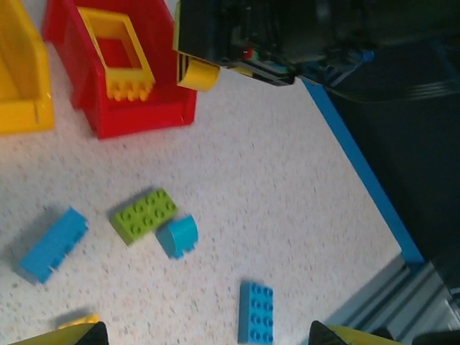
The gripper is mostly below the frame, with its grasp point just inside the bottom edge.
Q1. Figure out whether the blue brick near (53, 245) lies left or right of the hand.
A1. left

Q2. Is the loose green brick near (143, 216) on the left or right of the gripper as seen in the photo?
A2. left

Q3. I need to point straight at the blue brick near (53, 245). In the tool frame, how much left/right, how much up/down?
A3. 0.126 meters to the left and 0.077 meters down

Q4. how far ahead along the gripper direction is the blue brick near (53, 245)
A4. 0.169 meters

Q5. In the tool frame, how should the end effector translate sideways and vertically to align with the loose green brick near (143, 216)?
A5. 0.065 meters to the left and 0.085 meters down

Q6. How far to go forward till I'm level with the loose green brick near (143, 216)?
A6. 0.237 meters

